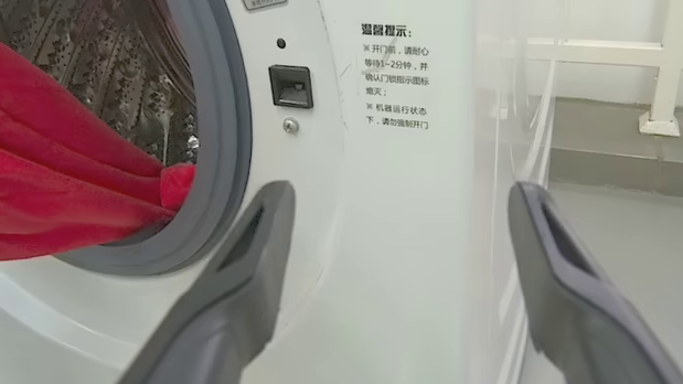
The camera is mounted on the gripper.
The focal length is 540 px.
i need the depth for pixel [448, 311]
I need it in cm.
27.5
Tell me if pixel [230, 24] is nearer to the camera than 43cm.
Yes
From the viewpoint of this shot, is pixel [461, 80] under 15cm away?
No
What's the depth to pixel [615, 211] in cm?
93.1
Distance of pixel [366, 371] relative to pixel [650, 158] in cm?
83.9
